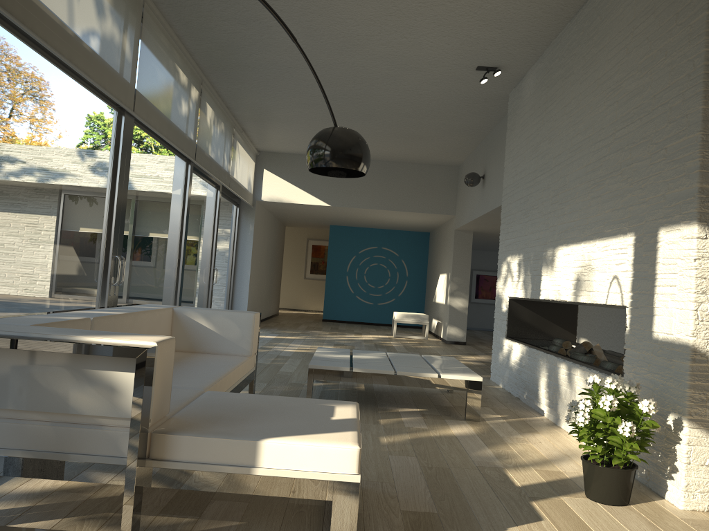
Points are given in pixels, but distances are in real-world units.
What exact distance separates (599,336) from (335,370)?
5.83m

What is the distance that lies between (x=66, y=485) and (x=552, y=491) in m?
2.12

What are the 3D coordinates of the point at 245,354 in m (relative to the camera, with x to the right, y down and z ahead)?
(-0.70, 0.62, 3.96)

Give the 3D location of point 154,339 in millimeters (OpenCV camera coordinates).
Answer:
(-679, 277, 2080)

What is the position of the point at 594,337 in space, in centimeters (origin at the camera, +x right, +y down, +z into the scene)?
(351, 118, 899)

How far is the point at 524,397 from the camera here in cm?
519

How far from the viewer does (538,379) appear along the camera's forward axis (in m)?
4.85

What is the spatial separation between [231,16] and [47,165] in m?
2.24

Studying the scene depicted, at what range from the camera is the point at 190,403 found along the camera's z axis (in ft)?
8.02

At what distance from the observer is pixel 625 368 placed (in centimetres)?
336

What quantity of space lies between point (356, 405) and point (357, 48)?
3938 mm

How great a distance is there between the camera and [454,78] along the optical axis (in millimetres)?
6227

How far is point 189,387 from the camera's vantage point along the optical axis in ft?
9.06

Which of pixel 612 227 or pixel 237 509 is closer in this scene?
pixel 237 509

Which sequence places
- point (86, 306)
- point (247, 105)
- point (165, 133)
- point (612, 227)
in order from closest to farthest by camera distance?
point (612, 227)
point (86, 306)
point (165, 133)
point (247, 105)

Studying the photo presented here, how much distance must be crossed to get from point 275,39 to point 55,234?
2788 mm

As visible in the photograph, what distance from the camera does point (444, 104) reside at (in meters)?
7.13

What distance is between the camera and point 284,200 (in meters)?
10.5

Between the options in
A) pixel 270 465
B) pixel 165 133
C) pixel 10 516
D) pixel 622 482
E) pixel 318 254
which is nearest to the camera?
pixel 270 465

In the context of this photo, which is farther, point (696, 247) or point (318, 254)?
point (318, 254)

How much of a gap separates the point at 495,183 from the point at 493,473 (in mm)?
5110

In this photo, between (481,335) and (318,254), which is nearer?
(481,335)

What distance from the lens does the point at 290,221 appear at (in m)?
13.9
